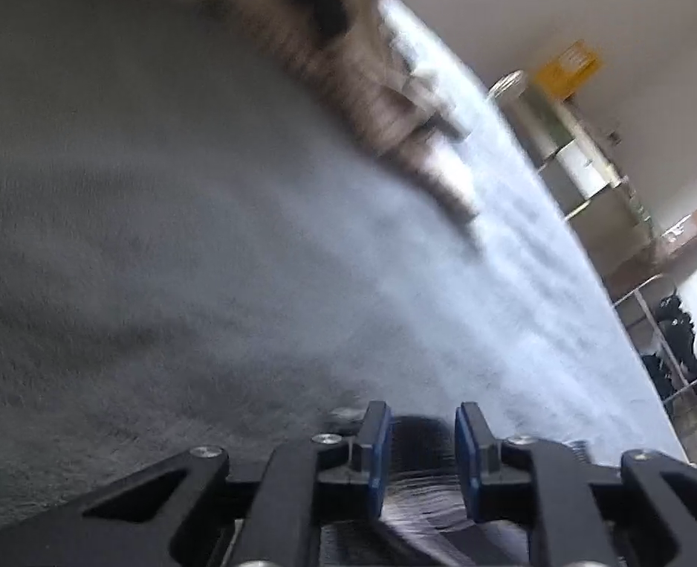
distance from camera to the yellow box near [568, 67]? In millimeters, please.

2090

Tell me the distance between the camera and the spot at pixel [624, 84]. In millimeters, please.

2331

What's the z-distance of the spot at pixel [44, 364] from the camera? In millimeters, please.

157

the depth at the spot at pixel [504, 33]? In millimeters, please.

2143

Between the spot at pixel [553, 542] and the spot at pixel [261, 380], which is at greater depth?

spot at pixel [261, 380]

